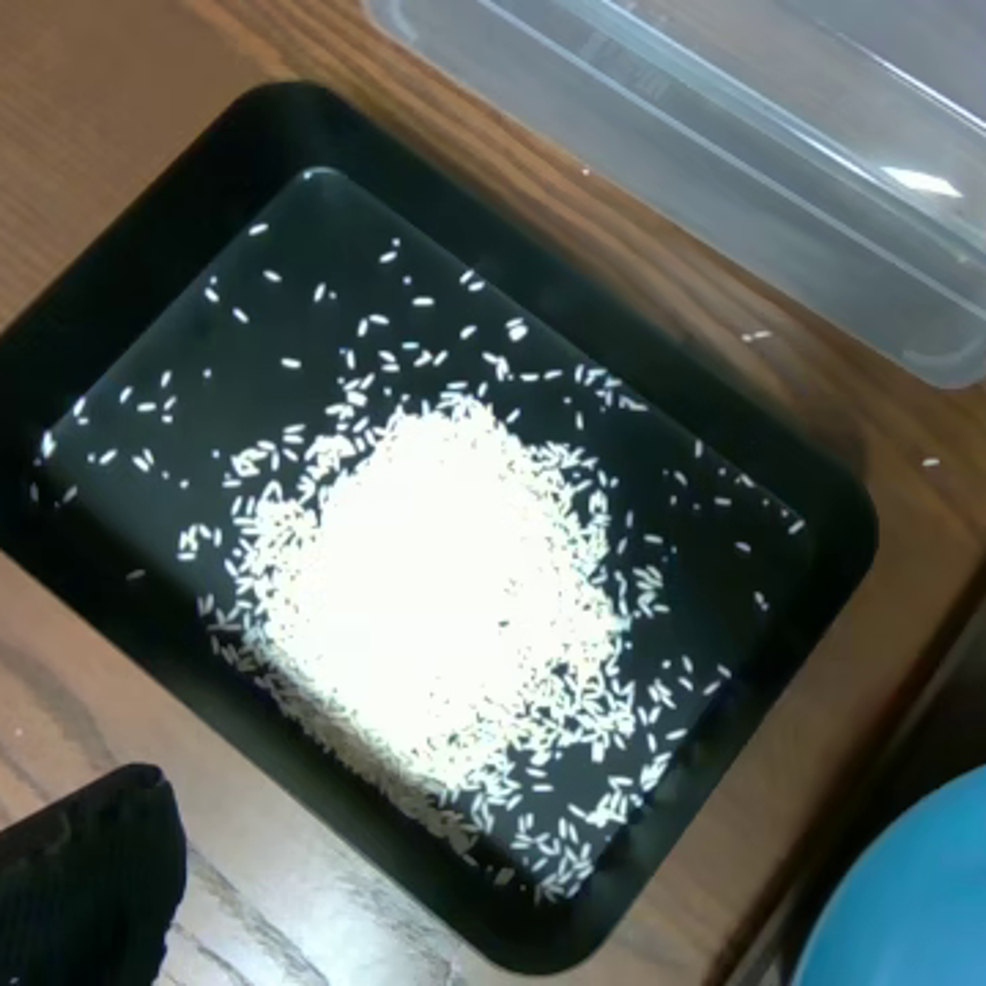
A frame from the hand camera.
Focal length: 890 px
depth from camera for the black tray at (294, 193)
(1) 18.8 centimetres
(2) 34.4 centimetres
2
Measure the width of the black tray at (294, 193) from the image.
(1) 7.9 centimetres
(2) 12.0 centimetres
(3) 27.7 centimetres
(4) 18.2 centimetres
3
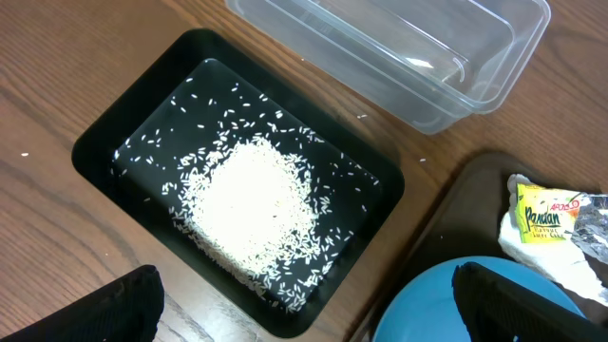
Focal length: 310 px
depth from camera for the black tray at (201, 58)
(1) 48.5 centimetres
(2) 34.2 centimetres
2
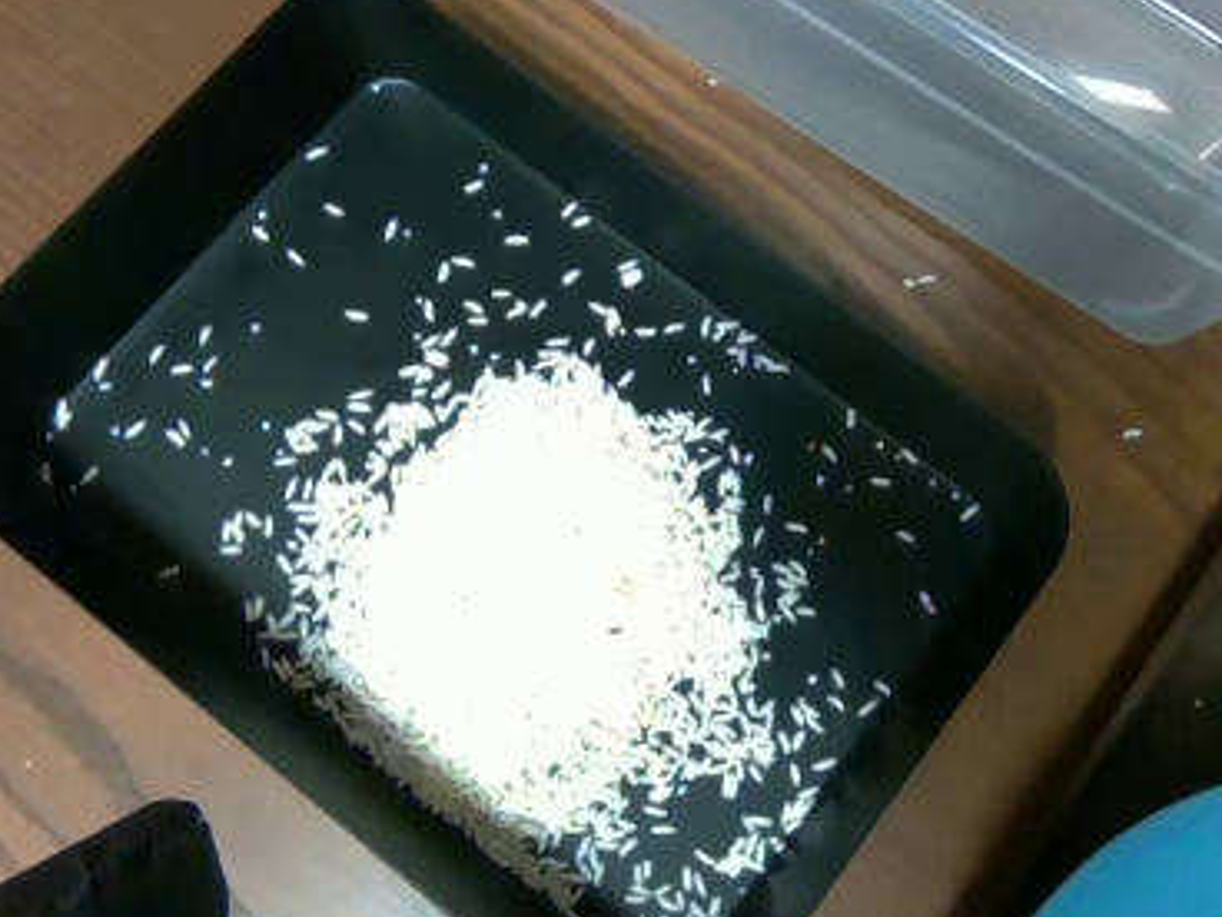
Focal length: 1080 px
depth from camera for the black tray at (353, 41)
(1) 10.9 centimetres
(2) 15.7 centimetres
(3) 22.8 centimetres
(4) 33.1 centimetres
4
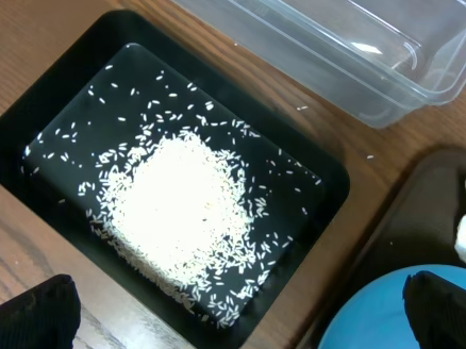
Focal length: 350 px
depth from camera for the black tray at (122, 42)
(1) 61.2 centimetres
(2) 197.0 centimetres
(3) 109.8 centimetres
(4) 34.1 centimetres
4
